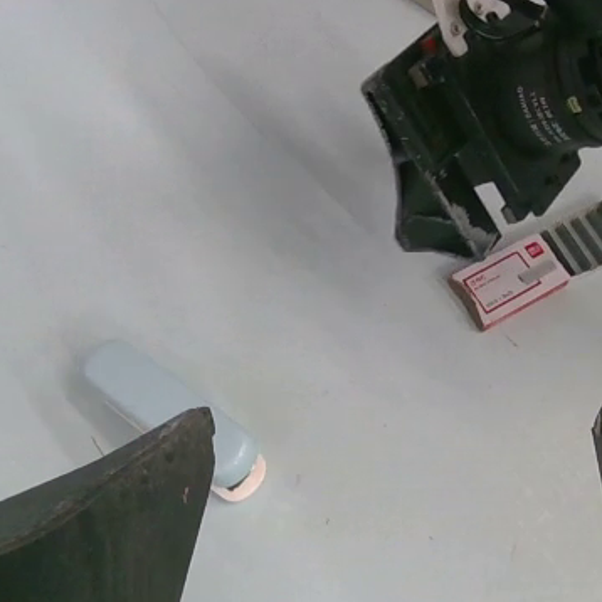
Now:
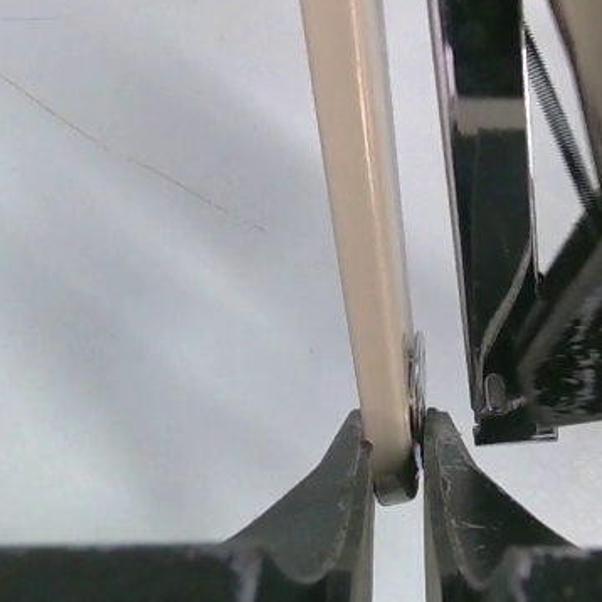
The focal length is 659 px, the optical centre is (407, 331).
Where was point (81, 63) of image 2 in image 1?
[279, 109]
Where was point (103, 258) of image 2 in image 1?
[264, 219]
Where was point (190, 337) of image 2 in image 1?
[304, 276]
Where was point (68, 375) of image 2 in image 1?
[226, 280]
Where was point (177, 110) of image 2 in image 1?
[329, 147]
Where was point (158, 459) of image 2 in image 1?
[267, 340]
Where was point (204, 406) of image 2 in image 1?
[302, 317]
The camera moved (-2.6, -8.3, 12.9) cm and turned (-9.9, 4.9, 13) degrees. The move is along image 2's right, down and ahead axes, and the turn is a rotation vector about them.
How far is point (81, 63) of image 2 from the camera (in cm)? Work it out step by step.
Match in image 1: (279, 109)
Lens distortion: small
With the camera's turn undone = (279, 109) rotated by (9.9, -4.9, -13) degrees = (142, 12)
Disparity in x = 142 - 81 = 61 px
Pixels from centre = 142 - 407 = -265 px
Depth = (focal length × move right - pixels from centre × move ahead) / disparity = (659 × (-2.6) - (-265) × 12.9) / 61 = (-1713.4 - (-3418.5)) / 61 = 1705.1 / 61 = 28.0 cm
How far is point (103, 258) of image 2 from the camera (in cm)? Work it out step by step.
Match in image 1: (264, 219)
Lens distortion: small
With the camera's turn undone = (264, 219) rotated by (9.9, -4.9, -13) degrees = (160, 139)
Disparity in y = 139 - 258 = -119 px
Pixels from centre = 139 - 331 = -192 px
Depth = (focal length × move down - pixels from centre × move ahead) / disparity = (659 × (-8.3) - (-192) × 12.9) / (-119) = (-5469.7 - (-2476.8)) / (-119) = -2992.9 / (-119) = 25.2 cm
